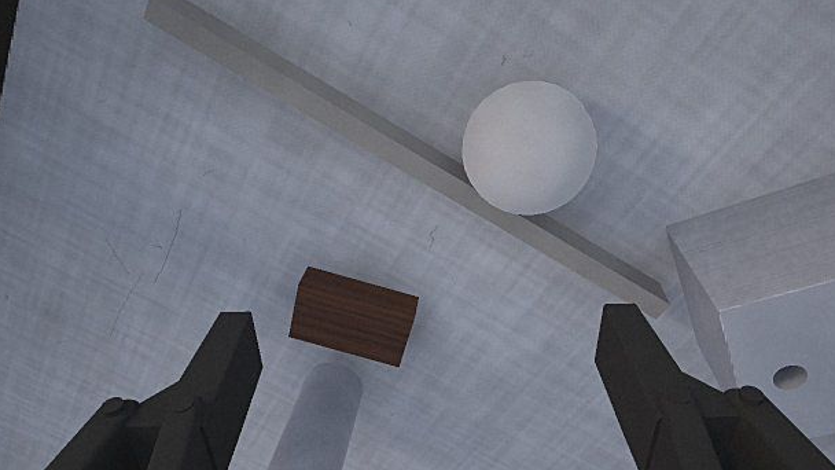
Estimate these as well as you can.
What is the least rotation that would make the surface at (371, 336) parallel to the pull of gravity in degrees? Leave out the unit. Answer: 90
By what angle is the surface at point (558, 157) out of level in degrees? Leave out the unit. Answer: 23
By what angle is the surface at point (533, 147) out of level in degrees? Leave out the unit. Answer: 20
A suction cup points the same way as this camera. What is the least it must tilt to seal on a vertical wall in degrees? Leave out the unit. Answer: 63
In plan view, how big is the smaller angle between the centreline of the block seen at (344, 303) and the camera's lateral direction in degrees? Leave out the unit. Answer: 15
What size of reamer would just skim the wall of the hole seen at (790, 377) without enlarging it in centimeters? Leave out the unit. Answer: 1.3
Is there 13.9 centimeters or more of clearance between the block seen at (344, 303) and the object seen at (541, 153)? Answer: no
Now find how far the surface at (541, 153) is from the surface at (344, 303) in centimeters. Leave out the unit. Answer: 13.9
